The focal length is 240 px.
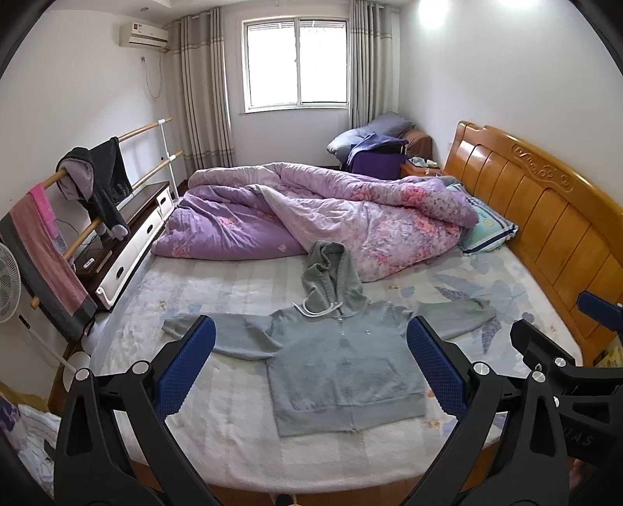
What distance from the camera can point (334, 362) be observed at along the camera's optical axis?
0.622 m

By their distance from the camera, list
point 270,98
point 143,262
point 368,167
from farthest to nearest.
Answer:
point 270,98 > point 368,167 > point 143,262

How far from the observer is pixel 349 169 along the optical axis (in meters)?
2.256

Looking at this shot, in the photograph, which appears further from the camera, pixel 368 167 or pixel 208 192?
pixel 368 167

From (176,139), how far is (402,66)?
10.856 ft

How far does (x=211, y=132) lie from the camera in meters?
2.830

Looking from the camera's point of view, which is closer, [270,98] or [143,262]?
[143,262]

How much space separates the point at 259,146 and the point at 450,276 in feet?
9.750

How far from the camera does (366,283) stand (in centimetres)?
95.0

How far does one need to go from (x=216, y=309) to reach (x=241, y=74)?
3110 mm

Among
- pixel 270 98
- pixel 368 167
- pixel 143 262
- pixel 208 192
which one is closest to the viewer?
pixel 143 262

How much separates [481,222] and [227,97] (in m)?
3.257

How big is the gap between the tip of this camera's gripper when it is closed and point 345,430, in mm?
534

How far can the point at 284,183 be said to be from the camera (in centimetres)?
144.7

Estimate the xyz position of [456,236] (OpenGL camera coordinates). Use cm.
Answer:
(70.0, 6.4, -98.6)

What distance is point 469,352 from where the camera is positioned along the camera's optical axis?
1.983 ft

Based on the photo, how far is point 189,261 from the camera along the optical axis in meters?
1.025

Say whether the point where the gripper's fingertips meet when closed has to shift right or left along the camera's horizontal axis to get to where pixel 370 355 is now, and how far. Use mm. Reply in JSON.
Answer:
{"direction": "right", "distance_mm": 176}

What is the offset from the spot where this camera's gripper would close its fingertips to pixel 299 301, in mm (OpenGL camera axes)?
(-42, -157, -737)

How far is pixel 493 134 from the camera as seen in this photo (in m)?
1.042

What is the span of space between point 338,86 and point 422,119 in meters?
1.274

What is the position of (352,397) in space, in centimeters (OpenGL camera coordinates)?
(11.1, -39.2, -52.9)

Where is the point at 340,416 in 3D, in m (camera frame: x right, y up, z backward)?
(0.076, -0.424, -0.487)

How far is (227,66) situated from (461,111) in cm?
287.7

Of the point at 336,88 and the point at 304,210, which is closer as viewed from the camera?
the point at 304,210

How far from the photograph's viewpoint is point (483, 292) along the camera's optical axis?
82.7 cm

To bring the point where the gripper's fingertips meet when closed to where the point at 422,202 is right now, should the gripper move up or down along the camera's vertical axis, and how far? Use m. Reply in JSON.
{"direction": "up", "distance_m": 0.247}
